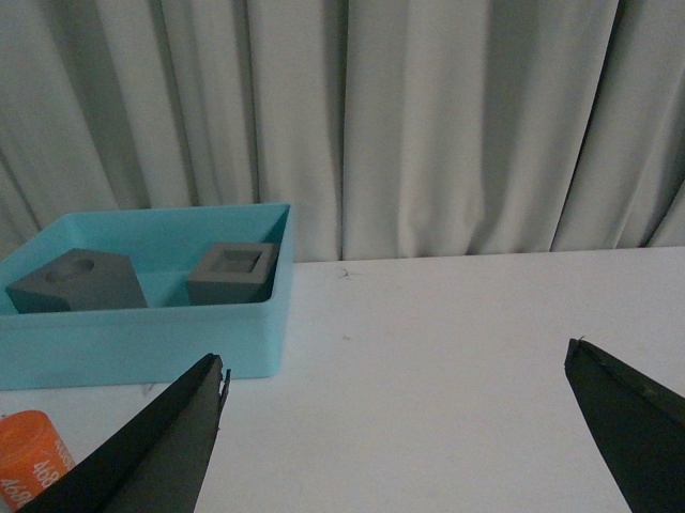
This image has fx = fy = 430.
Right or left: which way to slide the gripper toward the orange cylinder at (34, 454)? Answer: Left.
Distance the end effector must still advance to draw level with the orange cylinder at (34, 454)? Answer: 10.8cm.
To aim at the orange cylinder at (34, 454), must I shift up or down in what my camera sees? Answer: Down.
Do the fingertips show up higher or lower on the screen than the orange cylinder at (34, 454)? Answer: Higher.
